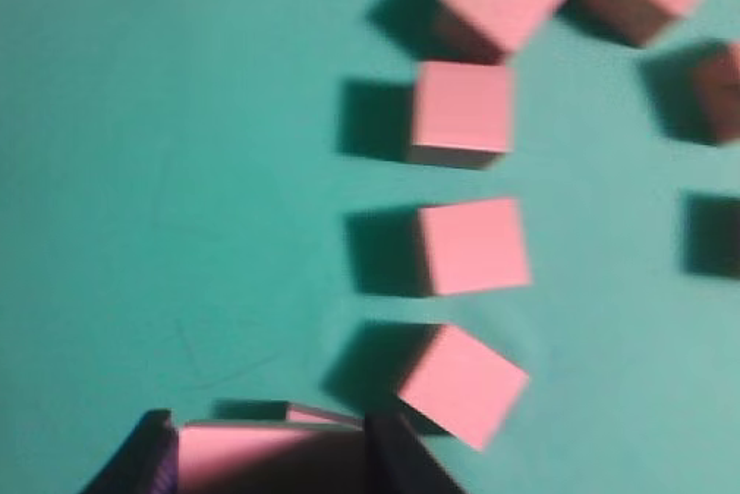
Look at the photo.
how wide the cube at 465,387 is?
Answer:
0.032 m.
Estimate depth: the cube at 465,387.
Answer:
0.238 m.
